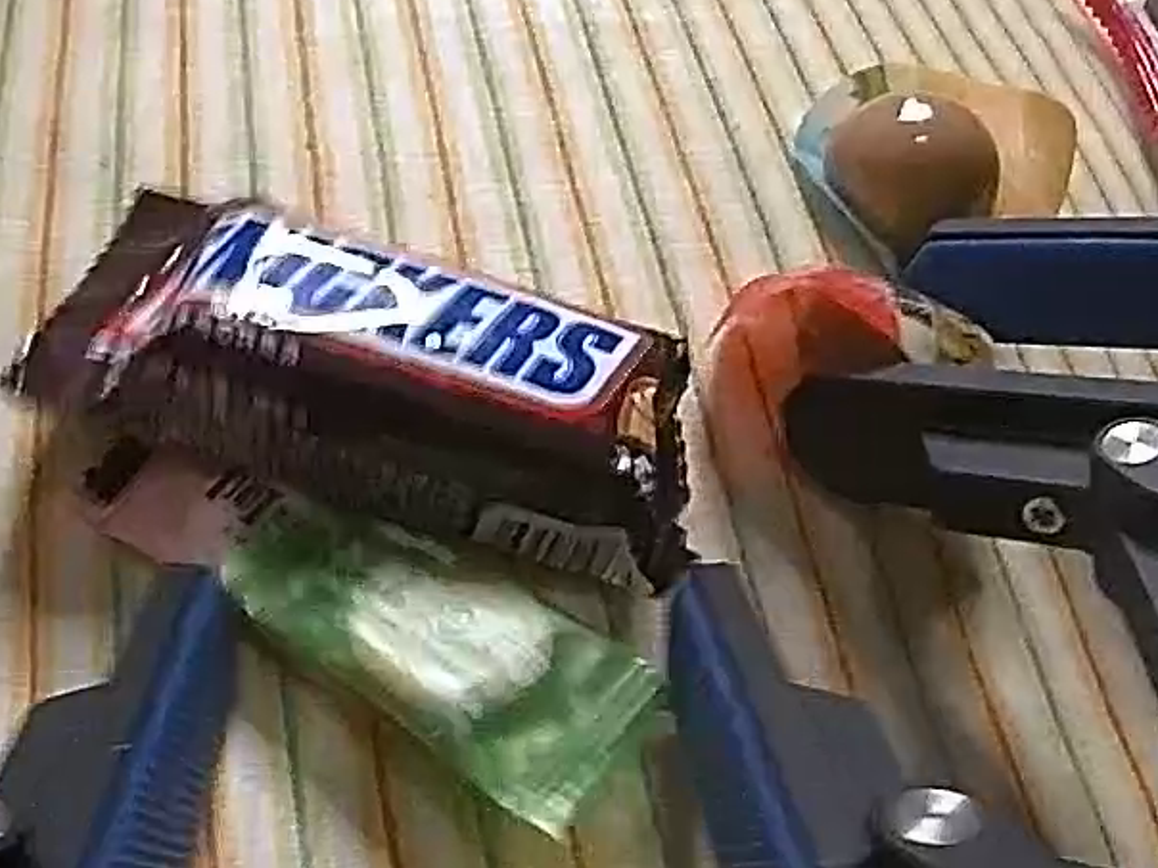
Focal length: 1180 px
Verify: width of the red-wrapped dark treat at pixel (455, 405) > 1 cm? Yes.
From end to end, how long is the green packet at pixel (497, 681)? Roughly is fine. 5 cm.
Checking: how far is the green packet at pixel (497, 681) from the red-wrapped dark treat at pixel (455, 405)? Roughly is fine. 3 cm.
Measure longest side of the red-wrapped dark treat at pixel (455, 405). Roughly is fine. 7 cm.
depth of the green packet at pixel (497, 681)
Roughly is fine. 12 cm.
